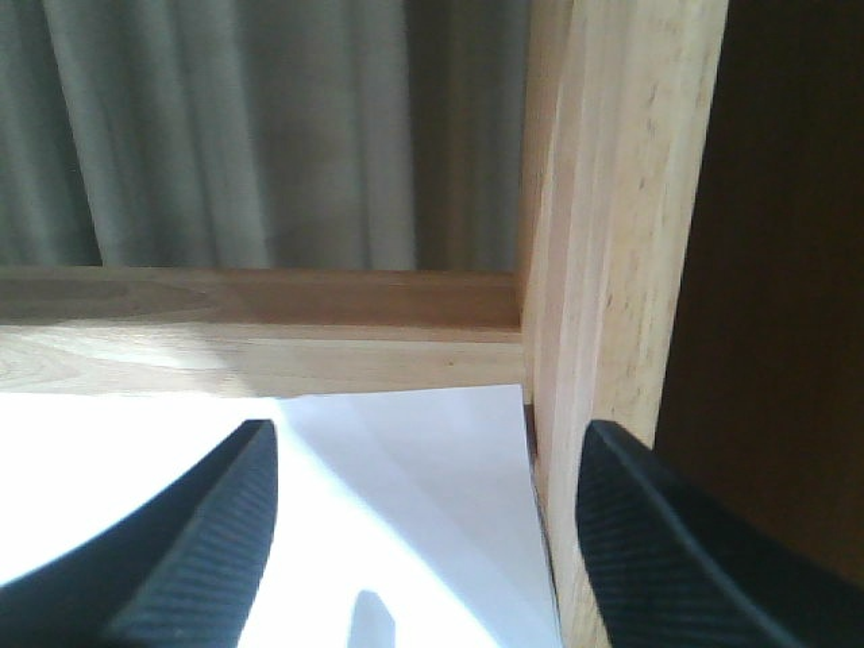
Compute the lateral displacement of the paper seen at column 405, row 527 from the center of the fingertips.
It's 0.9 cm to the left.
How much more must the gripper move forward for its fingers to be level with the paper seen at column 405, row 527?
Approx. 10.9 cm.
